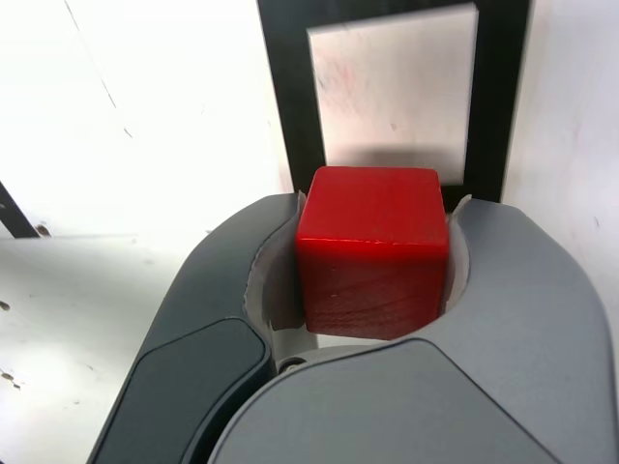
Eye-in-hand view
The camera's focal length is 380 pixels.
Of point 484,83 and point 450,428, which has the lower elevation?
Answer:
Point 484,83.
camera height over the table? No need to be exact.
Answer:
162 millimeters.
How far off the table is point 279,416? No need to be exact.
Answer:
135 millimeters.
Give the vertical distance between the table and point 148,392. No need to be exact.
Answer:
131 millimeters.
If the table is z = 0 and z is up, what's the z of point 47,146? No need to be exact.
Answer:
0 millimeters.
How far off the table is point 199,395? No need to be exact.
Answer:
130 millimeters.
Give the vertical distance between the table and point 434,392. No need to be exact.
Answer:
129 millimeters.
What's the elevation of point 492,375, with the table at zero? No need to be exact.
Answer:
125 millimeters.
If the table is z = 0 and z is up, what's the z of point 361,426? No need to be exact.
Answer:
135 millimeters.
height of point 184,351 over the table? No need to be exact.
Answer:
122 millimeters.
